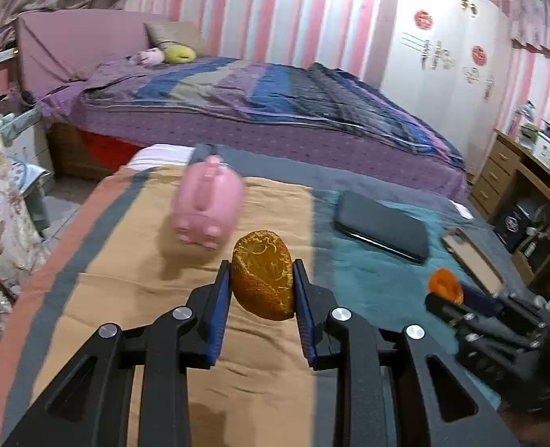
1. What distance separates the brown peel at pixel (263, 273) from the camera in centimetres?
11.2
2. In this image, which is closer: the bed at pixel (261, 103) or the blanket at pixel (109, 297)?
blanket
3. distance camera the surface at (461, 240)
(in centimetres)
35.2
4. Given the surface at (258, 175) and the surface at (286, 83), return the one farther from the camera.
surface at (286, 83)
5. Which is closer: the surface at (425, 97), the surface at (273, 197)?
surface at (273, 197)
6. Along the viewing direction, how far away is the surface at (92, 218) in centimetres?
24.5
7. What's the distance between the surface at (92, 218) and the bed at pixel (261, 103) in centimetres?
71.9
